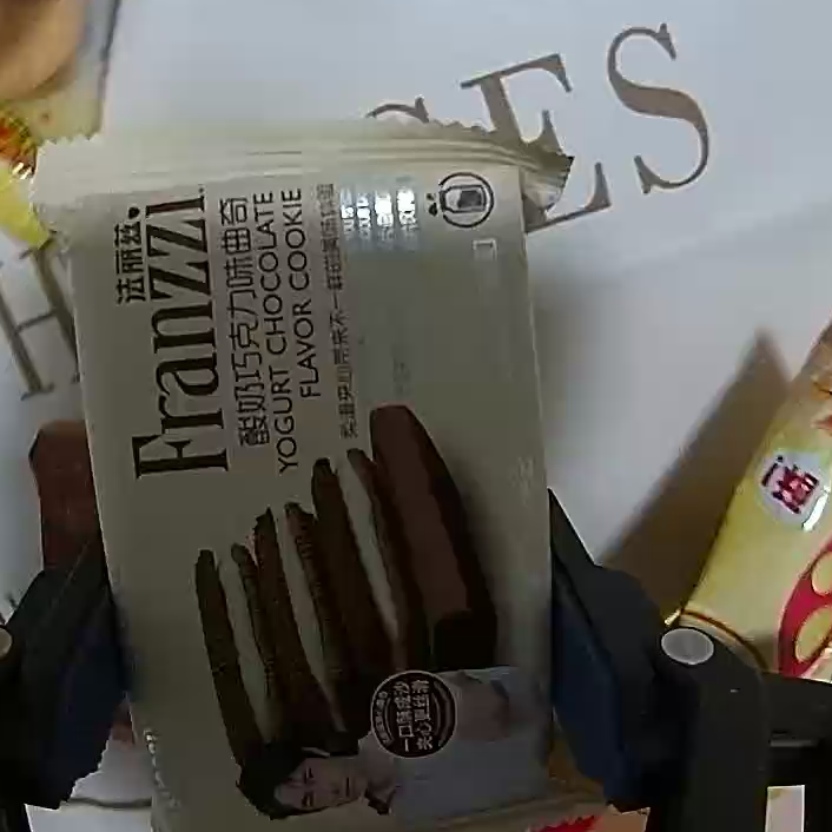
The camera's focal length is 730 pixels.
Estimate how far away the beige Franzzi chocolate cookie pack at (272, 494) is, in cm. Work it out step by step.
Real span ≈ 5.4 cm
Endpoints: (98, 502), (544, 483)
Span in the image = √((544 − 98)² + (502 − 483)²) = 446 px
Distance = focal length × real span / span in the image = 730 × 5.4 / 446 = 8.8 cm
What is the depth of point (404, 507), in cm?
8.4
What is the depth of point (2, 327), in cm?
15.6
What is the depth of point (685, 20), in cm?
12.1
